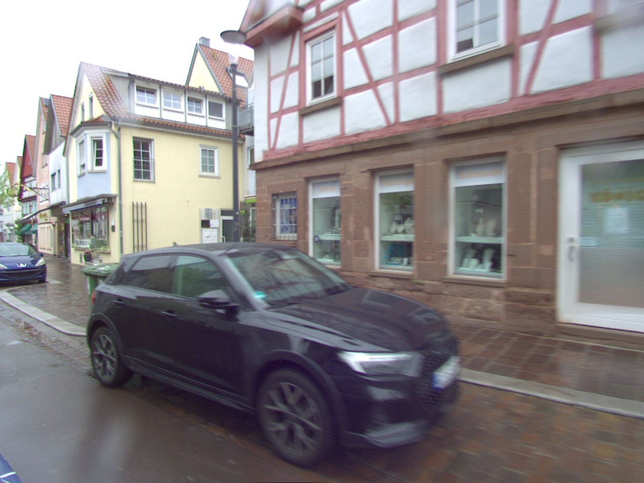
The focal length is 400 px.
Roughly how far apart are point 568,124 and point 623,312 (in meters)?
2.27

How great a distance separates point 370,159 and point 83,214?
20121 millimetres

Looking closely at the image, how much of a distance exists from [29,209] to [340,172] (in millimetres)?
48996

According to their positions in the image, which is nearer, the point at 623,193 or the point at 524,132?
the point at 623,193

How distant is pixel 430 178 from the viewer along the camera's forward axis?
6414 mm

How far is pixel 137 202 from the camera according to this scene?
17.1 meters

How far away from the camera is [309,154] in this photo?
7932 mm

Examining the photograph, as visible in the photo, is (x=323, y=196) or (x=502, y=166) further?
(x=323, y=196)

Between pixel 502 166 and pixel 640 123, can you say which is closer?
pixel 640 123

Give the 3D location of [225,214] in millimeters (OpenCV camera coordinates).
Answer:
(-4918, -1348, 20090)

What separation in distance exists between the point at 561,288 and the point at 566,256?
0.40m

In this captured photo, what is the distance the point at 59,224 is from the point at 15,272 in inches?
768

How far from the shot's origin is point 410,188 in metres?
6.82

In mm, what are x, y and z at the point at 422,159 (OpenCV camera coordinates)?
(1566, -1252, 6451)

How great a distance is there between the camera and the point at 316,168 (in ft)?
26.0

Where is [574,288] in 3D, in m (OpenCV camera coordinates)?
(3.18, 0.58, 5.32)

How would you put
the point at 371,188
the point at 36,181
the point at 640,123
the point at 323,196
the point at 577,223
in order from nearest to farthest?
the point at 640,123, the point at 577,223, the point at 371,188, the point at 323,196, the point at 36,181

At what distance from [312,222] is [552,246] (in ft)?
14.0

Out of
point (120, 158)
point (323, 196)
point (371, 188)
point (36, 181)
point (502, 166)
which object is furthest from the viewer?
point (36, 181)

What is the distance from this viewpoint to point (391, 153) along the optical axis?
22.5ft

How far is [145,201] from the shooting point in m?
17.3

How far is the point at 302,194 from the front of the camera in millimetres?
8137

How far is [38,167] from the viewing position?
35063 millimetres
